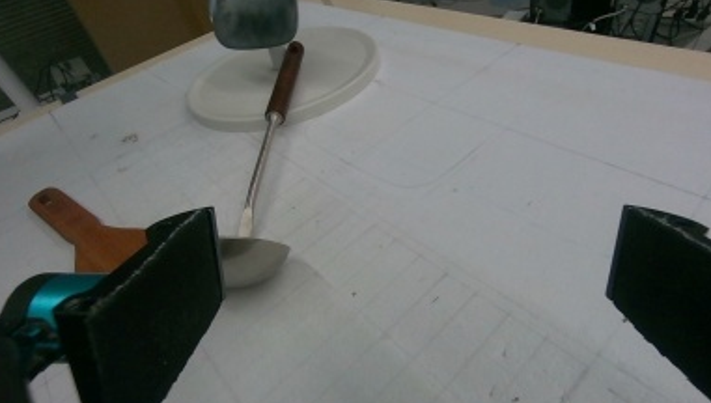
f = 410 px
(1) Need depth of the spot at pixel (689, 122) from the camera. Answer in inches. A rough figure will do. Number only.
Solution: 11
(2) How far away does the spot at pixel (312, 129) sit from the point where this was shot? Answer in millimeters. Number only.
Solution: 355
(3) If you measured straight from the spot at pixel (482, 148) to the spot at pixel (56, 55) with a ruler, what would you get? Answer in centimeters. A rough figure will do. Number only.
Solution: 262
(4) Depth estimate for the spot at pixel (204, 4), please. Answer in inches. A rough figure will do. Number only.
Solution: 67
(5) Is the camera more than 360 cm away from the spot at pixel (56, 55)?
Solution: No
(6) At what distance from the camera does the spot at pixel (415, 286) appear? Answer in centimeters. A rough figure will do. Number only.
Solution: 22
